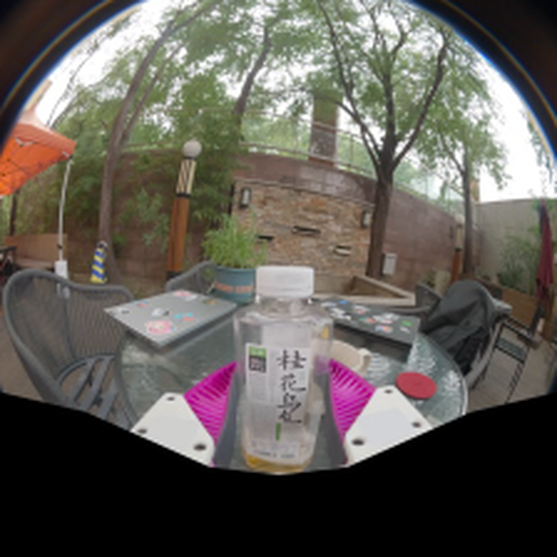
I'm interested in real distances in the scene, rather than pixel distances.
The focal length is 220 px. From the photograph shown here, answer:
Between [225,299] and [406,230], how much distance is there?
4.05 metres

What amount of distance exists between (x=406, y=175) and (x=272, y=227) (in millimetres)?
2901

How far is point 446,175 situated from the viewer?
11.201 ft

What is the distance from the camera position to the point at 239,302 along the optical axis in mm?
654

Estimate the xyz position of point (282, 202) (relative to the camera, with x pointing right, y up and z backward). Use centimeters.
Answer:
(3.5, 108.1, -302.5)

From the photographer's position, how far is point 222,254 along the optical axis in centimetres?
64.4

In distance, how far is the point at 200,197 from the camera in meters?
2.34

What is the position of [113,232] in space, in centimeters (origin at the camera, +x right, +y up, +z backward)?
(-213.5, 57.3, -211.9)

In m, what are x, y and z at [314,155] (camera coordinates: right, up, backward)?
(0.542, 1.904, -2.989)

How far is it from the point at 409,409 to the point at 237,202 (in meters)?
3.05

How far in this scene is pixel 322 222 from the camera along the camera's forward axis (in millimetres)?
3243

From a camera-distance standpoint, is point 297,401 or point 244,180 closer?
point 297,401

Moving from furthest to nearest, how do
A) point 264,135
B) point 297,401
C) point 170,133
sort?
point 264,135
point 170,133
point 297,401

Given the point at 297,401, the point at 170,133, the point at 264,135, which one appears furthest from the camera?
the point at 264,135

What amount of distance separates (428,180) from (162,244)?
508.3 centimetres

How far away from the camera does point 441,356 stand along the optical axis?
401mm

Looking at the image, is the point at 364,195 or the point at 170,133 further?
the point at 364,195

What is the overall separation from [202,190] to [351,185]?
2364 millimetres

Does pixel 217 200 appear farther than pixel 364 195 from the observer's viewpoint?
No

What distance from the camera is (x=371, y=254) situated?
11.605 feet

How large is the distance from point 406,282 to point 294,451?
451.3 cm

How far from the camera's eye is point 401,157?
9.710 feet

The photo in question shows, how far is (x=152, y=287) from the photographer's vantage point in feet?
7.89
